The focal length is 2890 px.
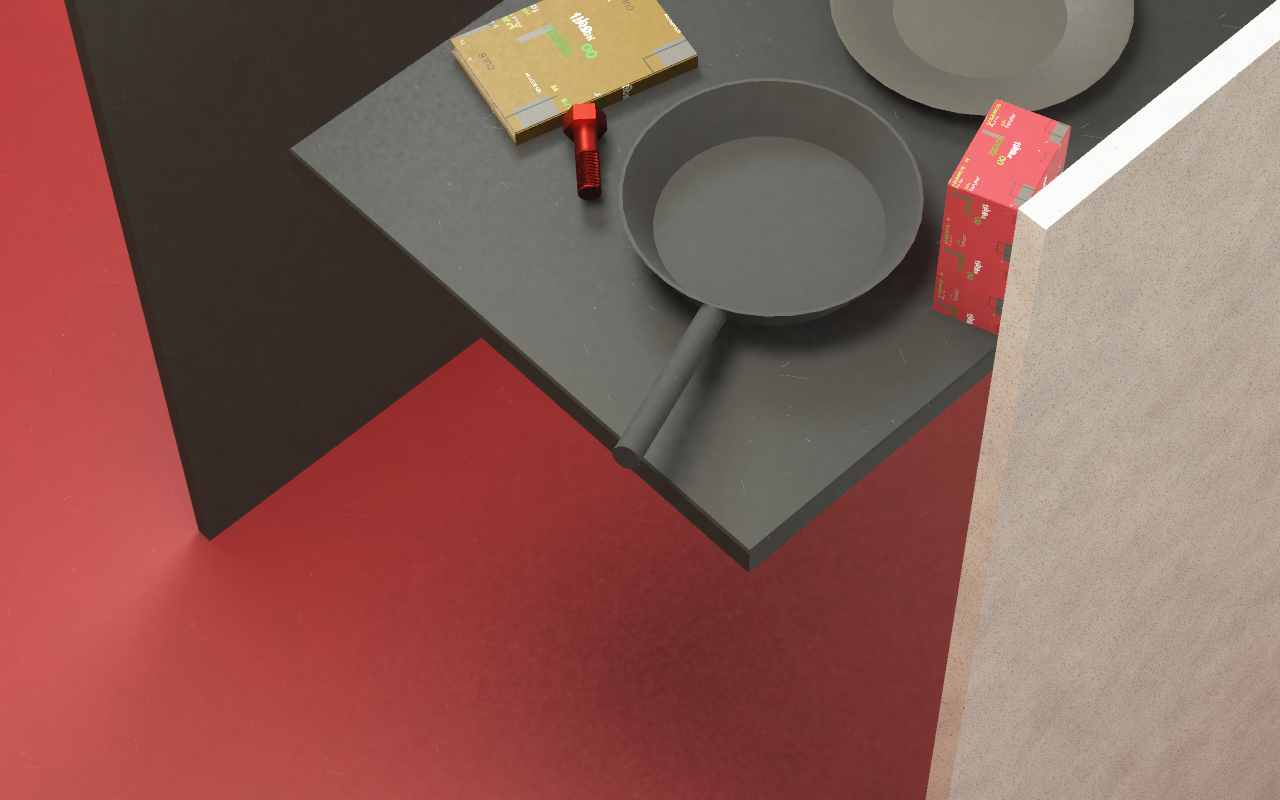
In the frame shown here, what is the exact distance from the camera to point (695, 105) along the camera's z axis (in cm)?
233.6

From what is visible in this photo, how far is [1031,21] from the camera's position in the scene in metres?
2.43

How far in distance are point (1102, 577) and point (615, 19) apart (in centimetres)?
68.1

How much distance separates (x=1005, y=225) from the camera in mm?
2142

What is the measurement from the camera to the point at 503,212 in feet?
7.63

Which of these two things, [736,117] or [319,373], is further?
[319,373]

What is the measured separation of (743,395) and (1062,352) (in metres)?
0.56

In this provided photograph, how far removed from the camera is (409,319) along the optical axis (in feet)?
10.68

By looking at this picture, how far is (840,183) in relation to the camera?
2.33 m

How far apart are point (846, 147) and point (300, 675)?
1.09 meters

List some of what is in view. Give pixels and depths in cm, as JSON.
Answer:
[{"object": "bolt", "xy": [585, 141], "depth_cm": 233.3}, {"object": "book", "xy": [570, 59], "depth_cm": 239.6}]

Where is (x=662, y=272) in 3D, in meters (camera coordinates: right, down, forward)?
(0.018, -0.099, 2.254)

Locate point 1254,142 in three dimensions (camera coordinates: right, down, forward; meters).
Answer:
(0.362, -0.152, 1.704)

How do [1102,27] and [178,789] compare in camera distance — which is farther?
[178,789]

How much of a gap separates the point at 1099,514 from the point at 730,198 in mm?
511

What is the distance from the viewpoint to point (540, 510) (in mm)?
3261

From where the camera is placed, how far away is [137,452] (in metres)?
3.31

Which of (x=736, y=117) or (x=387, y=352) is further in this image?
(x=387, y=352)
